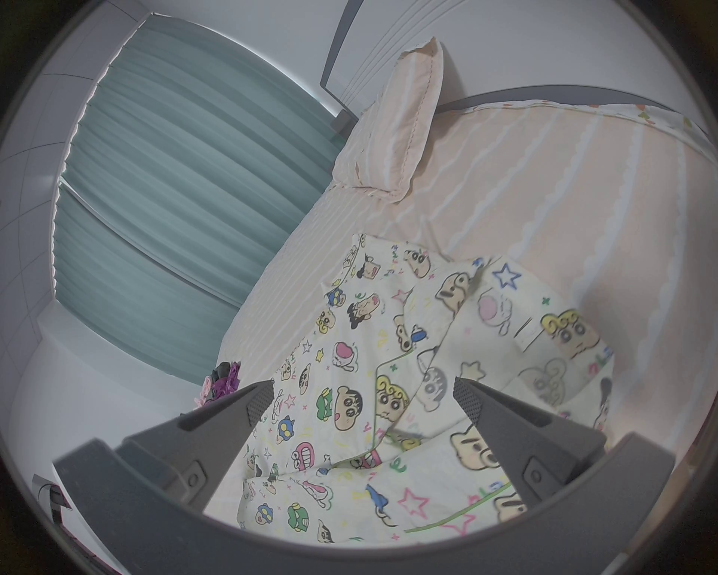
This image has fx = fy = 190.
> Can you tell how far point (275,232) is from the camera? Use a full sentence.
The estimated depth of point (275,232) from the camera is 4.7 feet.
> In terms of distance to the camera, which is greater: point (380,387) or point (216,216)? Use a full sentence.
Between point (380,387) and point (216,216), the one lying at greater depth is point (216,216).
> how far is point (216,216) from point (201,313) in real life
Use a full sentence.
The 3D distance between point (201,313) and point (216,216) comes to 3.1 feet.
> Please report the distance between the lens and point (288,127). Use a full sentence.
The range from the camera to point (288,127) is 3.6 feet.
> the depth at point (224,240)? Use a full sentence.
Relative to the camera, point (224,240) sits at a depth of 4.3 feet.
> From the camera's viewpoint, is point (201,313) closer in than point (431,423)? Reply YES or NO.
NO.
> How long would a straight line from point (275,232) to point (431,423) be? Use a full sentence.
The distance of point (275,232) from point (431,423) is about 5.1 feet.
